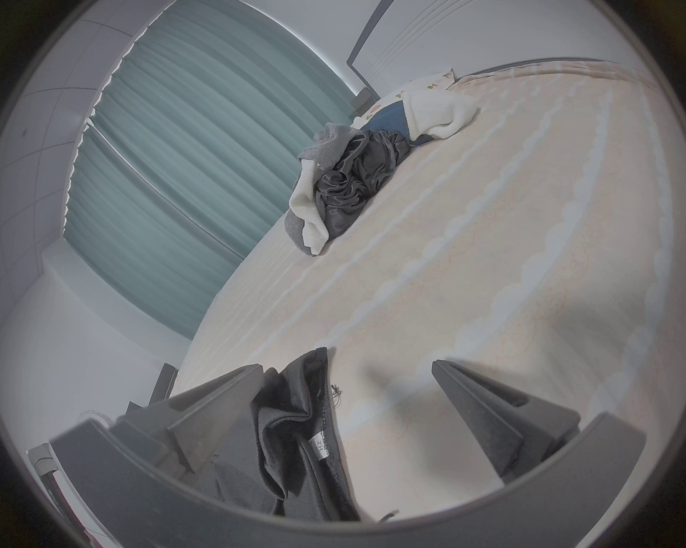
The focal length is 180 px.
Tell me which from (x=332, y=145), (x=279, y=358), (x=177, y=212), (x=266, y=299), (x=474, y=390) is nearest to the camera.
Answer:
(x=474, y=390)

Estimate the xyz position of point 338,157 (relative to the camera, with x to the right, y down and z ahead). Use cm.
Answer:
(-0.6, -18.9, 27.1)

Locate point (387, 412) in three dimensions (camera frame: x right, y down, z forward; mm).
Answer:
(27, 85, 96)

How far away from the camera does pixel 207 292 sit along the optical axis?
1.757 meters

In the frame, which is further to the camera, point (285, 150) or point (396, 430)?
point (285, 150)

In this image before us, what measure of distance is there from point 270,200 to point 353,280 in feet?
4.993

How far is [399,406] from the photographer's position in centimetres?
9.4

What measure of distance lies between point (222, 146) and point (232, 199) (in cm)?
44.9

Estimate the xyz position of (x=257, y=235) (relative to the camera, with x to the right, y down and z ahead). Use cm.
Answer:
(-76.5, -35.3, 157.4)

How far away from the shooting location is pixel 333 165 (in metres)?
0.270

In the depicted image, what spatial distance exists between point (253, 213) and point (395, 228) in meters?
1.579

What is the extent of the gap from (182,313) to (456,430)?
268.6cm

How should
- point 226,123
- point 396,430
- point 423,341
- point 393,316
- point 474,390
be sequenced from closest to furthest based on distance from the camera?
point 474,390, point 396,430, point 423,341, point 393,316, point 226,123

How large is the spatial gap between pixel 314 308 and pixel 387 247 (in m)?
0.111

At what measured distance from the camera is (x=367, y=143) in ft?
0.874

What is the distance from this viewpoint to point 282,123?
1.141 meters

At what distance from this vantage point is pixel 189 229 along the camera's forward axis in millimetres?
1384

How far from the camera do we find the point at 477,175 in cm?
15.6

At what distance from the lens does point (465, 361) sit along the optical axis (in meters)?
0.085

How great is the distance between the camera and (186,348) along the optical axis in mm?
1916

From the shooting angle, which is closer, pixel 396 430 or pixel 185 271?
pixel 396 430

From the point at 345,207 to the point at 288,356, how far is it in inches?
8.73

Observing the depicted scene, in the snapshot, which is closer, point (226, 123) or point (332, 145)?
point (332, 145)
